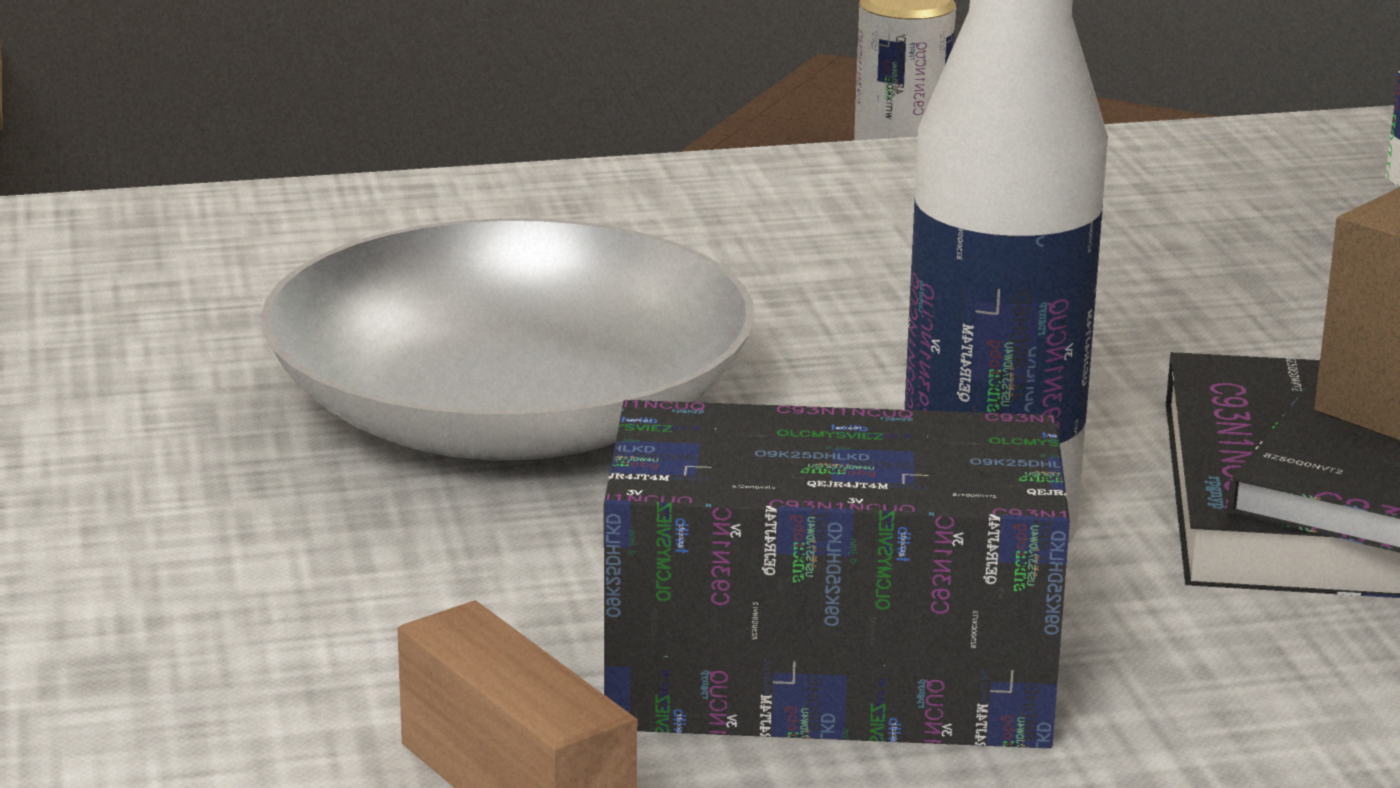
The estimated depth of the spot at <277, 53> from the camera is 148.0in.
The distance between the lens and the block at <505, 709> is 30.5in.
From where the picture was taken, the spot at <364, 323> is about 42.0in away.
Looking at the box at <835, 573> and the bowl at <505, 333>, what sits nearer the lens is the box.
